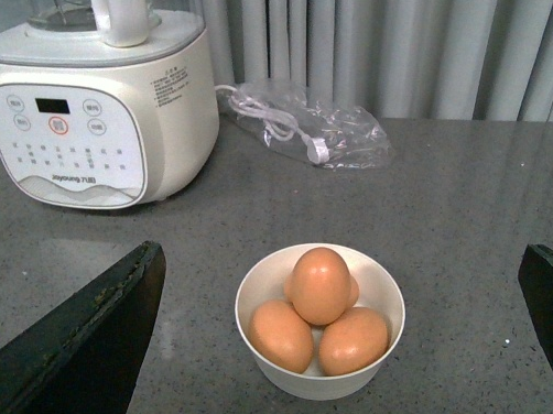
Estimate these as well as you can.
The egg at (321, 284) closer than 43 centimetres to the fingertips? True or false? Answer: true
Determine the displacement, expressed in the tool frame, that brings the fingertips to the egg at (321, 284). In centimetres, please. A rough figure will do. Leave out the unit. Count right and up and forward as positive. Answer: [1, -15, 13]
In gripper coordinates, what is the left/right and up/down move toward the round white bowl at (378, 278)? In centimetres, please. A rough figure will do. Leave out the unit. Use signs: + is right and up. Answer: [5, -18]
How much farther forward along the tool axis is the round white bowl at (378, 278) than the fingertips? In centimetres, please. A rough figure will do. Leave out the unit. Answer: 17
